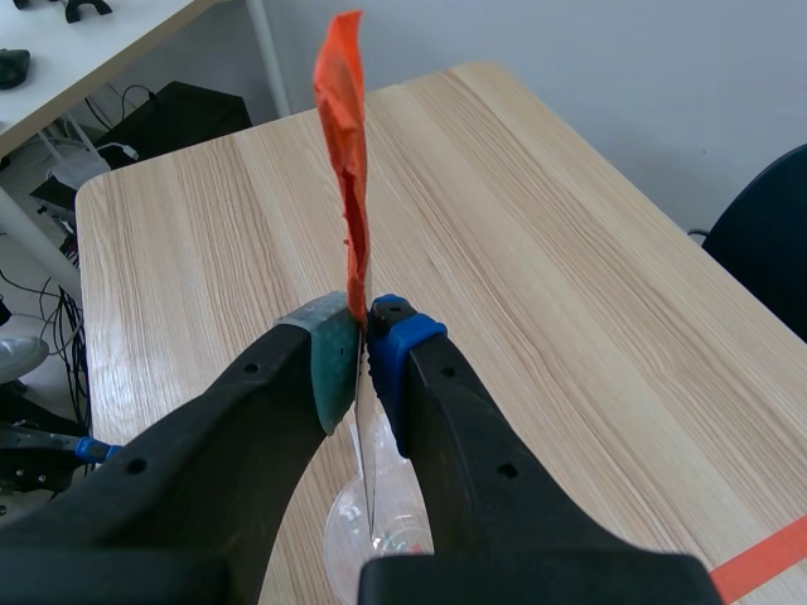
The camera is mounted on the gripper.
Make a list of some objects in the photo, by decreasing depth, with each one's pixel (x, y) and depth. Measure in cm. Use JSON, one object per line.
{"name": "white power adapter", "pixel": [73, 169], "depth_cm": 102.3}
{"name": "black chair", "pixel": [760, 238], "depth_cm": 55.8}
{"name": "clear plastic cup", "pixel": [401, 522], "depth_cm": 36.7}

